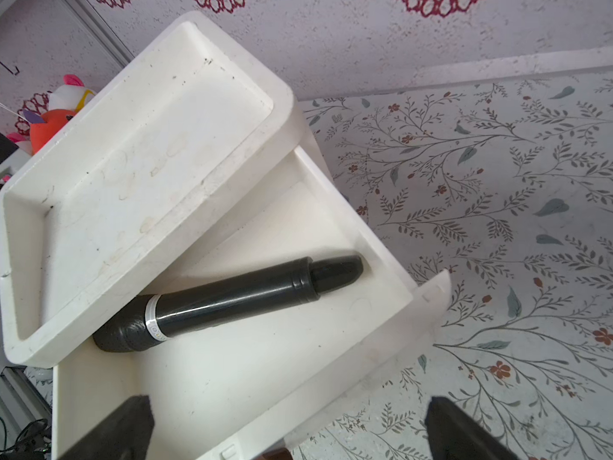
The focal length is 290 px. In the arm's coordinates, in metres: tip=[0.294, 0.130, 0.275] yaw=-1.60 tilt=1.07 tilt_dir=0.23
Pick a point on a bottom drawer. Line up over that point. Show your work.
Bottom drawer: at (245, 386)
Spot straight below the gripper: (396, 433)
Gap right in the image: about -0.083 m
Gap up in the image: about 0.025 m
Image right, in the arm's axes = (cos(yaw), sin(yaw)) = (cos(-1.60), sin(-1.60)) = (-0.029, -1.000)
Image up, in the arm's axes = (-sin(yaw), cos(yaw)) = (1.000, -0.029)
Move = gap right * image right + gap up * image up = -0.083 * (-0.029, -1.000) + 0.025 * (1.000, -0.029) = (0.027, 0.082) m
New position = tip + move = (0.294, 0.130) + (0.027, 0.082) = (0.321, 0.212) m
Distance to move = sqrt(0.027^2 + 0.082^2) = 0.086 m
Lined up before moving (within 0.02 m)? 0.086 >= 0.02, so no
